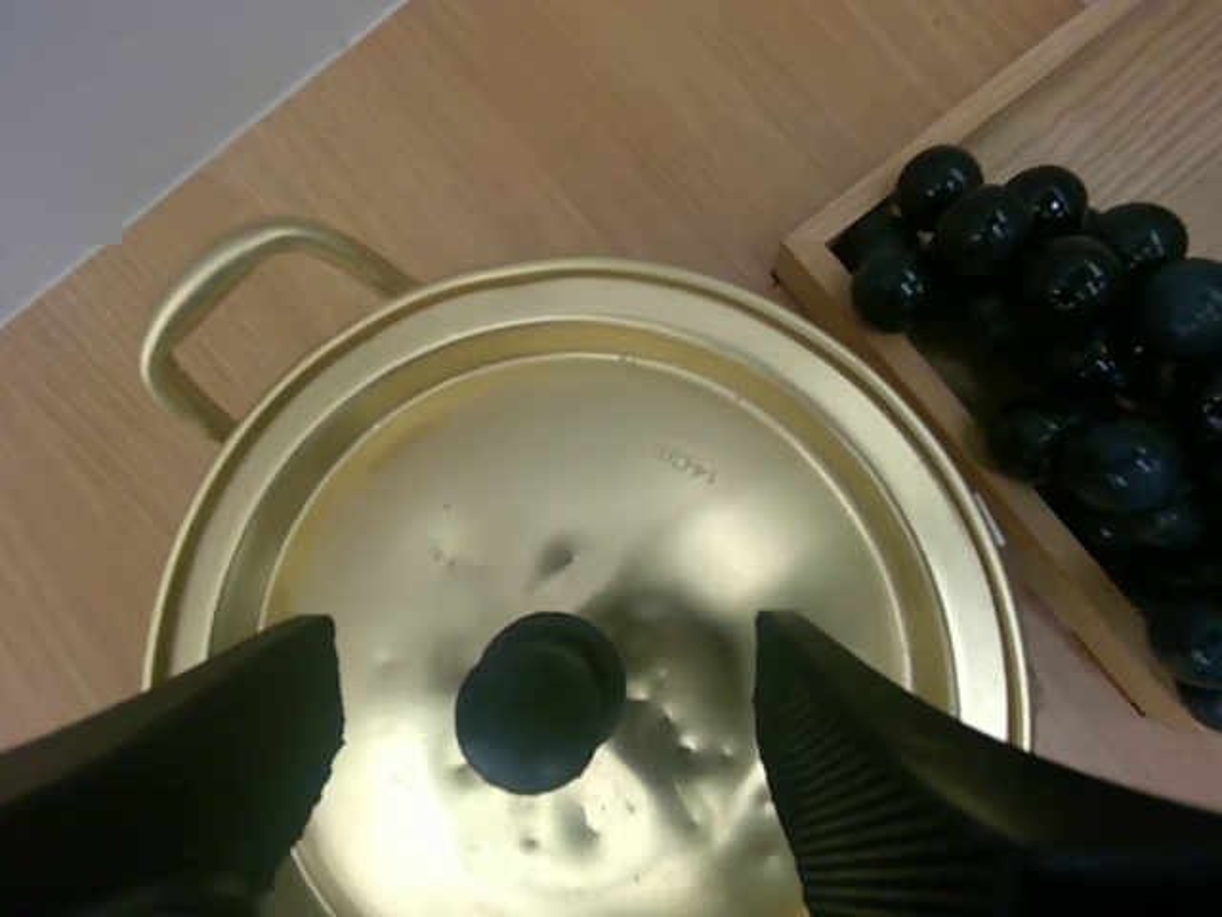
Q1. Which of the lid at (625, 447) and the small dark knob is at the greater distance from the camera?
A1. That's the lid.

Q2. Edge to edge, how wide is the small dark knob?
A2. About 2.3 cm, judging by the image.

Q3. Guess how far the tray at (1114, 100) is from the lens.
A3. 20.7 cm or so.

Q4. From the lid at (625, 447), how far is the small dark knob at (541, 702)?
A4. Close to 5.5 cm.

